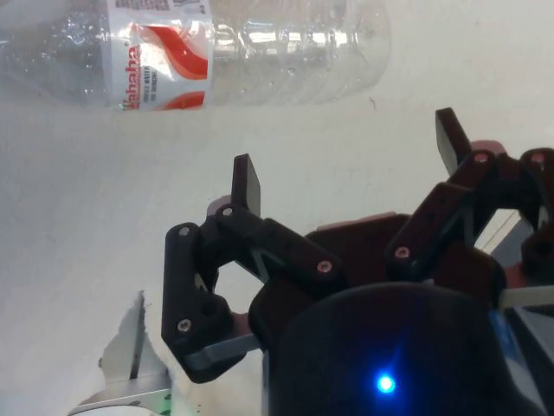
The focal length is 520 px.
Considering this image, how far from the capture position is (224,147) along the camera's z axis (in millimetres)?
387

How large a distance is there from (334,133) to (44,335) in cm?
31.4

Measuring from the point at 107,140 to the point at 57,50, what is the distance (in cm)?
11.2

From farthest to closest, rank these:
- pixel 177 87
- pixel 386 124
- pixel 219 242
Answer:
pixel 386 124, pixel 177 87, pixel 219 242

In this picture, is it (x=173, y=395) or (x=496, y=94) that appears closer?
(x=496, y=94)

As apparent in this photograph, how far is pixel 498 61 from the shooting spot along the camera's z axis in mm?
415

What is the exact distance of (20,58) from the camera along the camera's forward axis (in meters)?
0.245

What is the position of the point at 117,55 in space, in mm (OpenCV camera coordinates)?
(-74, -75, 244)

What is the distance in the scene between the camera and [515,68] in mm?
427

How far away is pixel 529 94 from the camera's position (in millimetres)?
455

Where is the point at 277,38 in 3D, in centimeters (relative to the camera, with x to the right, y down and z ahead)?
(-0.1, -9.1, 27.0)

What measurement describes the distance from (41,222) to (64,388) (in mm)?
248

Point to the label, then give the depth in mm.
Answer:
(163, 61), 253 mm

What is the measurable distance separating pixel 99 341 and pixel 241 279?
0.148 meters

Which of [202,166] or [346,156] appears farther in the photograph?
[346,156]

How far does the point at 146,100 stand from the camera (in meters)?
0.266

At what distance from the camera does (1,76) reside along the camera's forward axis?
0.296m

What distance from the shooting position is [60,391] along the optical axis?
551 millimetres

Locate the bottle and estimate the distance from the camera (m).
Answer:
(286, 52), 0.275 m
